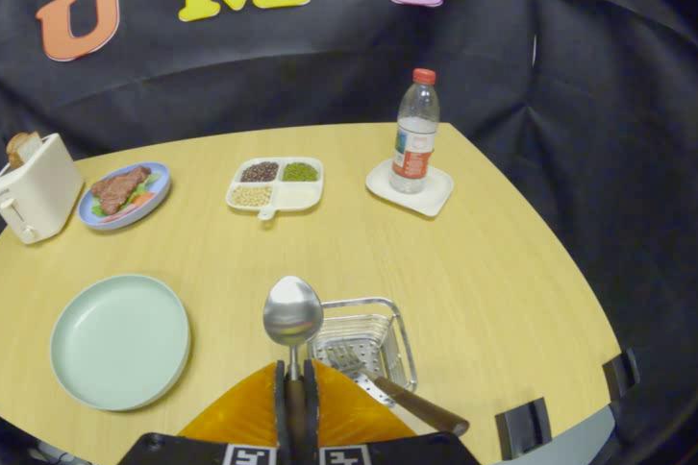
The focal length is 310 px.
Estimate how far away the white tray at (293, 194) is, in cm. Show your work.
Actual size: about 16.6 cm
Edges: (227, 188), (322, 188)
Size in the image = 322 - 227 = 95 px
Distance from the camera = focal length * actual size / size in the image = 310 * 16.6 / 95 = 54.2 cm
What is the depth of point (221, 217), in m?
0.49
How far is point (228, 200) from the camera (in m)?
0.50
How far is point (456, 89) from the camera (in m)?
0.76
